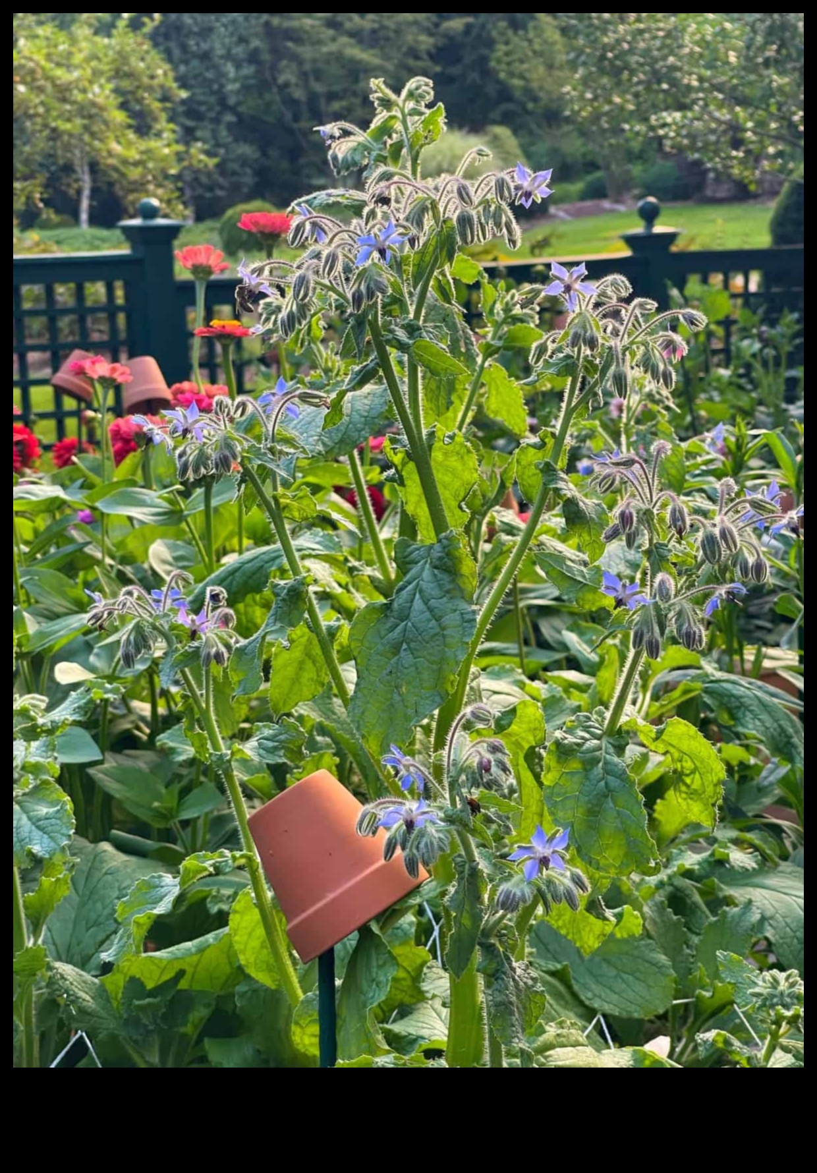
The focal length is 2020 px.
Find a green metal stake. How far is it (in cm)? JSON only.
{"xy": [327, 1009], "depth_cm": 126.6}
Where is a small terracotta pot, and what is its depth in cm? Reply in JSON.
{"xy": [325, 863], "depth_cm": 122.3}
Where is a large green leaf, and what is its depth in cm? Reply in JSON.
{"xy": [413, 642], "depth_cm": 119.0}
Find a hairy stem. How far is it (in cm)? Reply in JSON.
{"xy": [246, 839], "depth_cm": 139.4}
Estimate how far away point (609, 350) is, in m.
1.22
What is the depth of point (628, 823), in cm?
119.7
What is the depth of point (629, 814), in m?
1.20
